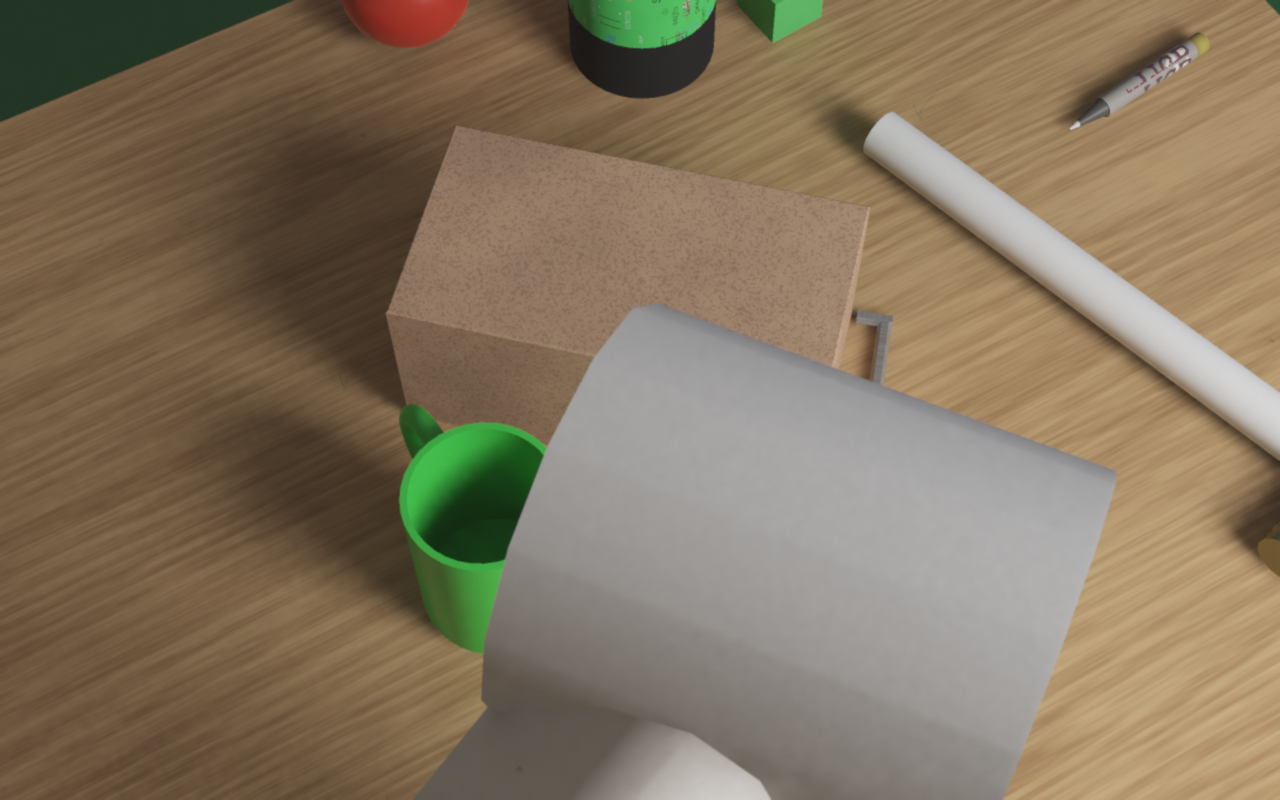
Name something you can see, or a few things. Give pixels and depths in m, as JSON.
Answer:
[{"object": "box", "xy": [594, 253], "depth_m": 0.823}, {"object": "marker", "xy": [1145, 79], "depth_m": 0.972}]

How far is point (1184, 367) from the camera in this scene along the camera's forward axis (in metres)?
0.88

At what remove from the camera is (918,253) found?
0.93m

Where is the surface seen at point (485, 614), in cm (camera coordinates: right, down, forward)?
(-6.4, 8.9, 79.0)

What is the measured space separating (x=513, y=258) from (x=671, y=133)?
179 mm

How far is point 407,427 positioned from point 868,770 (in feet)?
1.73

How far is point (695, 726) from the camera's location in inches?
12.63

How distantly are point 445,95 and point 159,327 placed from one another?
0.630ft

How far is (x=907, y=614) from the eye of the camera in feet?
1.01

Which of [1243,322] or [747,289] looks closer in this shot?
[747,289]

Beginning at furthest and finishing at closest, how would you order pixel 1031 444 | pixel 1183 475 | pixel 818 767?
pixel 1183 475 > pixel 1031 444 > pixel 818 767

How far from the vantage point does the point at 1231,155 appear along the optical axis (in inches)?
37.83

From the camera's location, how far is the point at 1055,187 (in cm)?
95.1

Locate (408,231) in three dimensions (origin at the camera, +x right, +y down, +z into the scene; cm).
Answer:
(-11.5, -8.3, 94.0)

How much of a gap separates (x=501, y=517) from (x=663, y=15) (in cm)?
26.1

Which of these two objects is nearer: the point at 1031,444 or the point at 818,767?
the point at 818,767

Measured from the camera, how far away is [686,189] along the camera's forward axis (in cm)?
84.0

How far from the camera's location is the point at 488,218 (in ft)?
2.73
